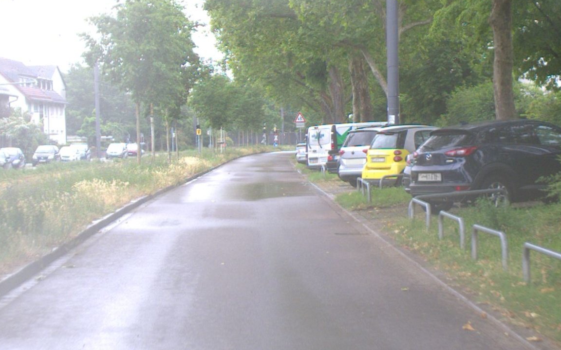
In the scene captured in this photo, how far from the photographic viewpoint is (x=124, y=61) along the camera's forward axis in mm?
50147

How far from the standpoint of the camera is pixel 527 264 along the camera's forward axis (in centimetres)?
1592

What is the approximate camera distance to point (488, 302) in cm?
1416

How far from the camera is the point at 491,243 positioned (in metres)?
18.3

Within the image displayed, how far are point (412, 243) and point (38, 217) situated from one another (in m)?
4.76

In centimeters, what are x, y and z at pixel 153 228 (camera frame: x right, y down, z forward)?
(-189, 80, 2480)

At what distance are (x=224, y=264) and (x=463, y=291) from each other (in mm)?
3744

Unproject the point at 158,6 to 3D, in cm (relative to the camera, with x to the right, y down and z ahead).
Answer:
(-363, -501, 4986)

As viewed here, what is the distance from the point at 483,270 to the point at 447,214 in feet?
28.2

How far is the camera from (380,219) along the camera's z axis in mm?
26599

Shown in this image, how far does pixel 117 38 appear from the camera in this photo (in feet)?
164

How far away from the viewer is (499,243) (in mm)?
19564

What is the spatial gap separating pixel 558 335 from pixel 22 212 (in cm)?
1077

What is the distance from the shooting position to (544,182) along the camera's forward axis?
1074 inches

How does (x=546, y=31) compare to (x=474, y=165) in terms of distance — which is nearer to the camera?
(x=474, y=165)

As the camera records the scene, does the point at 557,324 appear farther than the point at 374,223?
No

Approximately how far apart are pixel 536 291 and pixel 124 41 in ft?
123

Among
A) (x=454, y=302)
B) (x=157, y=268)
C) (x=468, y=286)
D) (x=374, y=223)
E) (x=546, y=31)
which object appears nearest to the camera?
(x=454, y=302)

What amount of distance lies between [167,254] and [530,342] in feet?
28.5

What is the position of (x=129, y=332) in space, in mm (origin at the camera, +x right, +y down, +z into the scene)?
(-1090, 1138, 12066)

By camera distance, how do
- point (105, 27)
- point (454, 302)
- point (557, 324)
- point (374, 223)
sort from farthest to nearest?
point (105, 27), point (374, 223), point (454, 302), point (557, 324)

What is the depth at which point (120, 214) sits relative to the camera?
28.0 metres

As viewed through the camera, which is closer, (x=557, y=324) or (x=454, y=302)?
(x=557, y=324)
